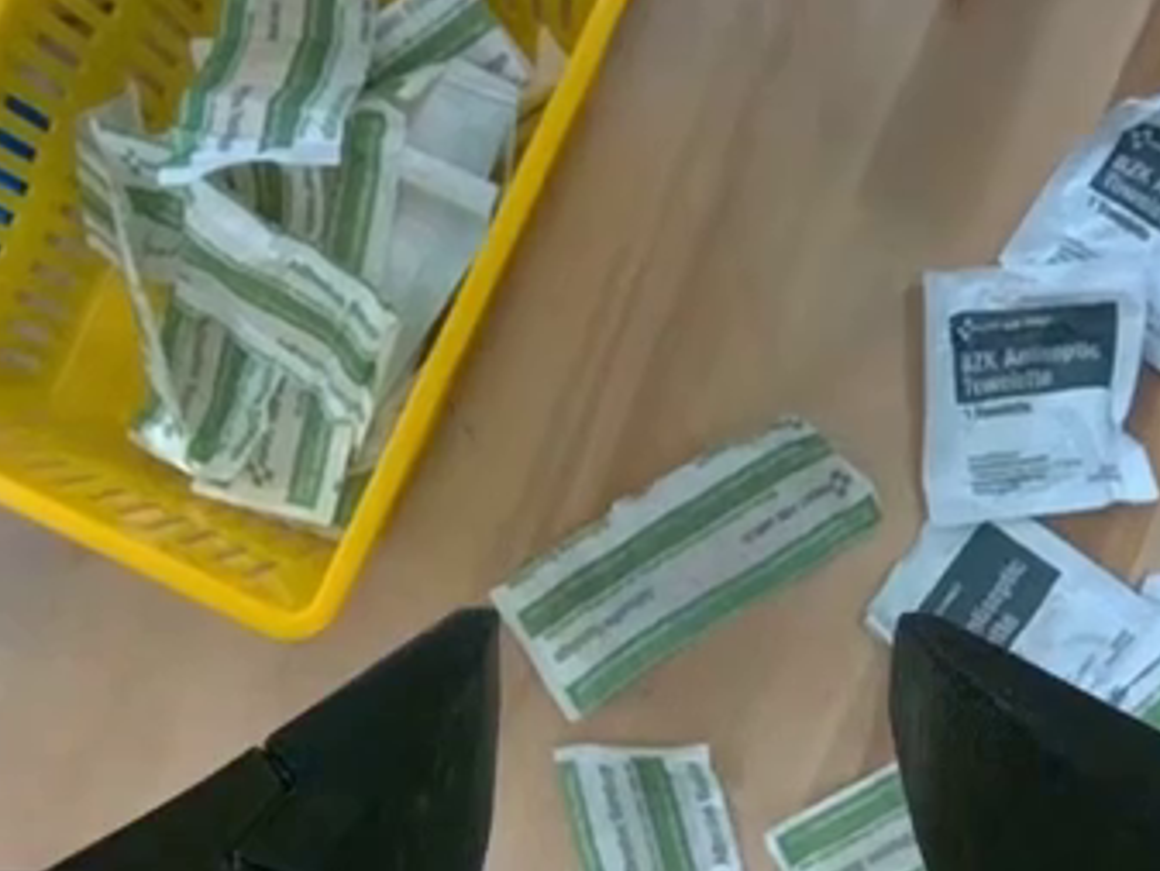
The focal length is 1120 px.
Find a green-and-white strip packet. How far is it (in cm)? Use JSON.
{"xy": [724, 531], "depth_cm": 24.6}
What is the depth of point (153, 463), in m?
0.246
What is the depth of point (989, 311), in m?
0.244
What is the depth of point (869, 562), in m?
0.246
